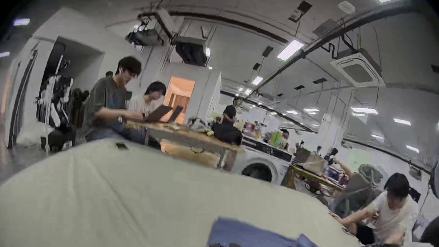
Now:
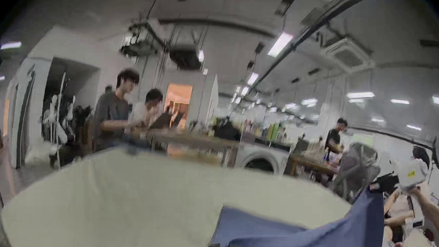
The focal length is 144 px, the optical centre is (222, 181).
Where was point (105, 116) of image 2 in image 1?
[101, 102]
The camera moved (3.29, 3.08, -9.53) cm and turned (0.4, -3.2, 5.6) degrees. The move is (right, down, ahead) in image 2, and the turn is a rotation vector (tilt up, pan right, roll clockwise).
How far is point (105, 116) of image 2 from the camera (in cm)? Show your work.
Match in image 1: (101, 102)
Lens distortion: too large to triangulate
Depth by eye ≈ 97.6 cm
